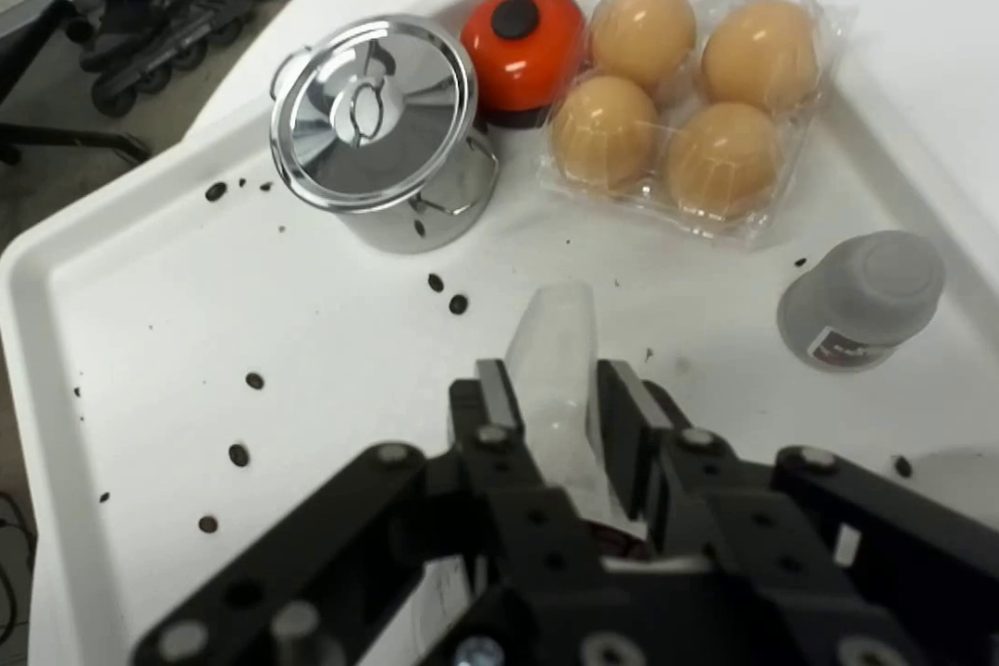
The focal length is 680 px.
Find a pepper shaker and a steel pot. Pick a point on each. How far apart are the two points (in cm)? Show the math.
Pepper shaker: at (857, 306), depth ≈ 22.9 cm
Steel pot: at (385, 158), depth ≈ 29.1 cm
Gap across the image ≈ 17.6 cm
Depth gap = 29.1 - 22.9 = 6.2 cm
Straight-line distance = sqrt(gap across the image^2 + depth gap^2) = sqrt(17.6^2 + 6.2^2) = 18.7 cm
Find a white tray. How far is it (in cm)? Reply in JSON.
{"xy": [167, 297], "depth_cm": 39.4}
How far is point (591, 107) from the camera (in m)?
0.274
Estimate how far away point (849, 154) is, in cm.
29.7
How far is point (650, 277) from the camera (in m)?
0.310
